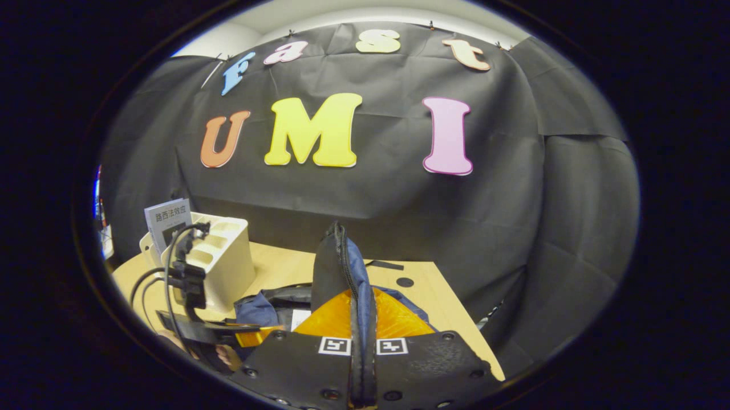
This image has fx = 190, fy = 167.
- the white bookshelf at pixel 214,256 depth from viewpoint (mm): 288
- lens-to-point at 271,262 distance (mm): 582
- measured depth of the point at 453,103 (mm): 437
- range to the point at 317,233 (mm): 646
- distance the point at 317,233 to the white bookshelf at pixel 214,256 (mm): 390
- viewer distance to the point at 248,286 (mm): 427
